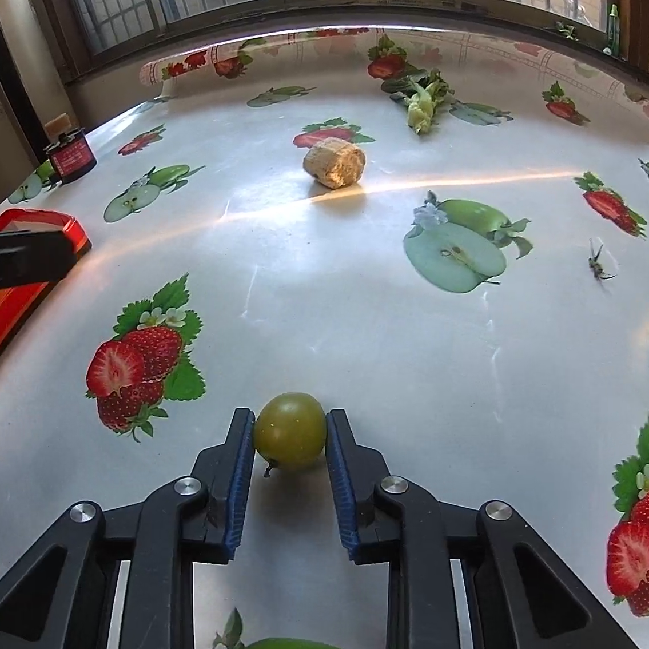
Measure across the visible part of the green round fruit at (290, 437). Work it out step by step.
Real span ≈ 2.6 cm
Endpoints: (280, 394), (298, 468)
Span in the image = √((298 − 280)² + (468 − 394)²) = 76 px
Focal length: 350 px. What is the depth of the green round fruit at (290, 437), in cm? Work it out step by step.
Depth = focal length × real span / span in the image = 350 × 2.6 / 76 = 12.0 cm
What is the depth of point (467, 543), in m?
0.063
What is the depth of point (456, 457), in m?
0.117
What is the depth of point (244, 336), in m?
0.169
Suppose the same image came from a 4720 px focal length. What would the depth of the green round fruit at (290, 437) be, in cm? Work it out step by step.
Depth = focal length × real span / span in the image = 4720 × 2.6 / 76 = 161.5 cm
